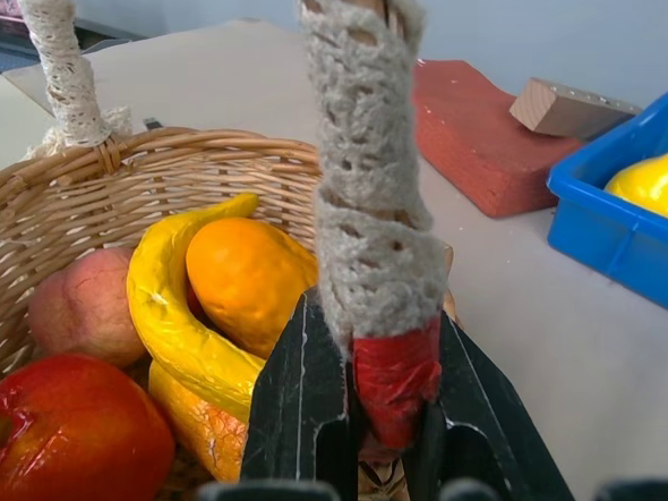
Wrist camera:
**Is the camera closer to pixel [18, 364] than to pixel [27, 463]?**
No

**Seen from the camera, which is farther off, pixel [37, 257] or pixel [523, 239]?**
Pixel [523, 239]

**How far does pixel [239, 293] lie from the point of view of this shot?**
~169 millimetres

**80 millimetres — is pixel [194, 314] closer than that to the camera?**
No

